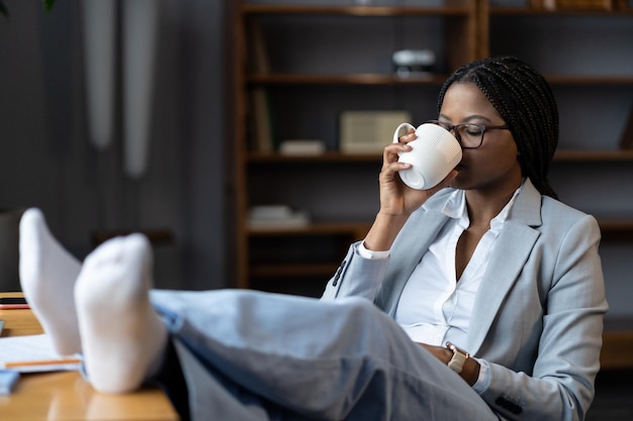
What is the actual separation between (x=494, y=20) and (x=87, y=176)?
1.91m

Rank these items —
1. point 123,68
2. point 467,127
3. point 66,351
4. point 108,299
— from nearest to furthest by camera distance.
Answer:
point 108,299 → point 66,351 → point 467,127 → point 123,68

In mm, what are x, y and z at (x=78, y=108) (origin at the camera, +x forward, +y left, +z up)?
(3947, 1010, 433)

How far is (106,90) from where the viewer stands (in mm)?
3619

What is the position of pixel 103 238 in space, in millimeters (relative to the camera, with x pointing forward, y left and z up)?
(3750, 858, -114)

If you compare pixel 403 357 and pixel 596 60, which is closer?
pixel 403 357

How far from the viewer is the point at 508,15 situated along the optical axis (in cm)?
409

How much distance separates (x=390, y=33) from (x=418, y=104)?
33 centimetres

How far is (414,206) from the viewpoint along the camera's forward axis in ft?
6.00

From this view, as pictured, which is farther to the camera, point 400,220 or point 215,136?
point 215,136

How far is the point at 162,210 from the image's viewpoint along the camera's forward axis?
161 inches

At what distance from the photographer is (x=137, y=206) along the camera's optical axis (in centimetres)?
404

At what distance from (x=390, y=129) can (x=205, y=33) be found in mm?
915

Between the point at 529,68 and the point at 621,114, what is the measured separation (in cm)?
258

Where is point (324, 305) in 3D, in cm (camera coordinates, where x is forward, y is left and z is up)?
(116, -1, -12)

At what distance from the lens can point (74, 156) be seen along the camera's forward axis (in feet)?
13.0

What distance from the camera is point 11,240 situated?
2385 millimetres

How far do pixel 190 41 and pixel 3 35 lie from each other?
778mm

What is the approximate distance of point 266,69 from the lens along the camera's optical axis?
12.8ft

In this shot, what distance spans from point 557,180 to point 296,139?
1.19 metres

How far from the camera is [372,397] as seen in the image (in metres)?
1.28

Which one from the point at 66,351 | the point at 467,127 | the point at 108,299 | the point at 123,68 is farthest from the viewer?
the point at 123,68

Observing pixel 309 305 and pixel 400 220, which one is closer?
pixel 309 305
